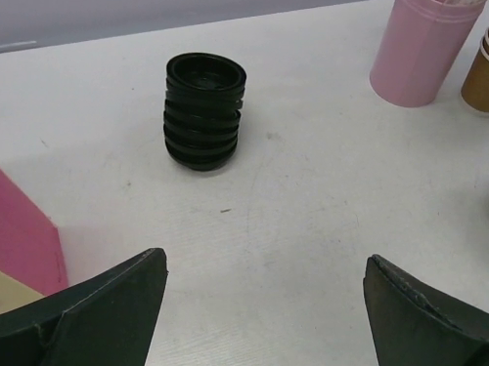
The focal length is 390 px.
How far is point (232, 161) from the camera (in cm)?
49.2
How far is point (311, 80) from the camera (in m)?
0.57
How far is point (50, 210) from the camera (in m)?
0.44
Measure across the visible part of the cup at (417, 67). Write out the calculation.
Actual size ≈ 14.8 cm
Edge pixels: (404, 106), (440, 2)
Apparent size = sqrt((440 - 404)^2 + (106 - 2)^2) = 110 px
